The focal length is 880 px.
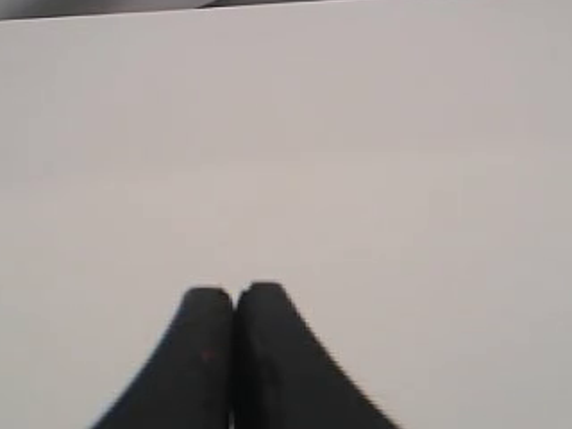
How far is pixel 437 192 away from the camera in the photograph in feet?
1.565

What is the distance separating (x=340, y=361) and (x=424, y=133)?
0.626 feet

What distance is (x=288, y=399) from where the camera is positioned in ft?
0.286

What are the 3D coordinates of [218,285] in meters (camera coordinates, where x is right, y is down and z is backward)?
(-0.032, 0.034, -0.422)

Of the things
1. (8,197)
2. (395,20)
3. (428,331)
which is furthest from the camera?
(395,20)

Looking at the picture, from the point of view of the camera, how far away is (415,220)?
1.502 feet

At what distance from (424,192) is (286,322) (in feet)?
1.247

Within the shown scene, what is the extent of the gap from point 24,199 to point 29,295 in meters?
0.083

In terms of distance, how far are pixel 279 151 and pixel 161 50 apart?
0.539ft

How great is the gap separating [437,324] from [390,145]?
0.482ft

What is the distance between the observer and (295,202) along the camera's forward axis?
0.472 metres

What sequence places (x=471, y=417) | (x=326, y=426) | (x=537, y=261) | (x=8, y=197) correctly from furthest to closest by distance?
1. (x=8, y=197)
2. (x=537, y=261)
3. (x=471, y=417)
4. (x=326, y=426)

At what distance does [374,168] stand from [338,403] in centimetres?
41.3

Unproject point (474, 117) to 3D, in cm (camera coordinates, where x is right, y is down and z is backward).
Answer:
(11.3, -5.9, -53.8)

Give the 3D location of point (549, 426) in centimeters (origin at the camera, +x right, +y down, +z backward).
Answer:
(10.0, 8.0, -35.4)

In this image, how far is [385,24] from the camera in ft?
2.135

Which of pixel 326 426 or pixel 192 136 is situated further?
pixel 192 136

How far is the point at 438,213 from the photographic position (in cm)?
46.1

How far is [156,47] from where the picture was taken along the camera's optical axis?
24.96 inches

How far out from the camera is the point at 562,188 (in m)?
0.476

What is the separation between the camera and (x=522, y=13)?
0.655m

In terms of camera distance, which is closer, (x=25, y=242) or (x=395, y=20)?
(x=25, y=242)

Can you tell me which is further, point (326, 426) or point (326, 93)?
point (326, 93)
